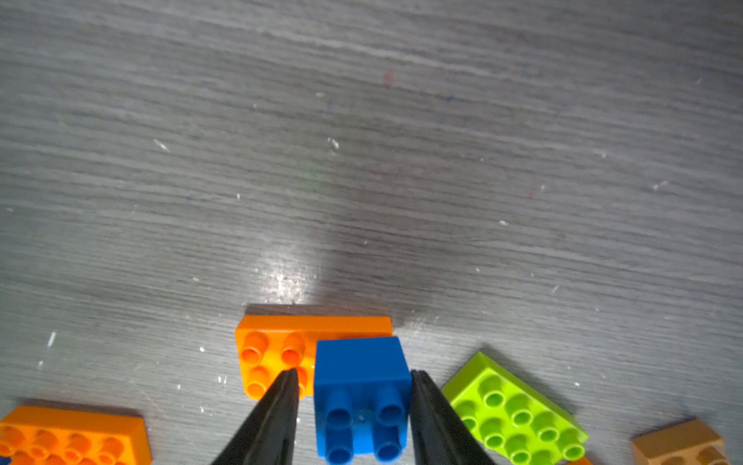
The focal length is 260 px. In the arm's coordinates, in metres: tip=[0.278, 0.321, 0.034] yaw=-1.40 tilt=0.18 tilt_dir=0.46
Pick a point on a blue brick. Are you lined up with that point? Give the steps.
Blue brick: pixel (358, 358)
Going straight down, the gripper lands at: (362, 382)
Error right in the image ≈ -0.002 m
Error up in the image ≈ 0.010 m
Image right, in the arm's axes = (cos(yaw), sin(yaw)) = (cos(-1.40), sin(-1.40)) = (0.170, -0.985)
Image up, in the arm's axes = (-sin(yaw), cos(yaw)) = (0.985, 0.170)
Move = error right × image right + error up × image up = -0.002 × (0.170, -0.985) + 0.010 × (0.985, 0.170) = (0.010, 0.004) m
Goal = tip + move = (0.278, 0.321) + (0.010, 0.004) = (0.288, 0.325) m
Length of the move = √(0.010² + 0.004²) = 0.011 m
Lined up (within 0.02 m)? 0.011 < 0.02, so yes
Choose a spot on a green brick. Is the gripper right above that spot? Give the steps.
Green brick: pixel (515, 406)
Going straight down, the gripper lands at: (362, 382)
Error right in the image ≈ 0.063 m
Error up in the image ≈ -0.019 m
Image right, in the arm's axes = (cos(yaw), sin(yaw)) = (cos(-1.40), sin(-1.40)) = (0.170, -0.985)
Image up, in the arm's axes = (-sin(yaw), cos(yaw)) = (0.985, 0.170)
Move = error right × image right + error up × image up = 0.063 × (0.170, -0.985) + (-0.019) × (0.985, 0.170) = (-0.008, -0.065) m
Goal = tip + move = (0.278, 0.321) + (-0.008, -0.065) = (0.270, 0.256) m
Length of the move = √((-0.008)² + (-0.065)²) = 0.065 m
Lined up (within 0.02 m)? 0.065 ≥ 0.02, so no
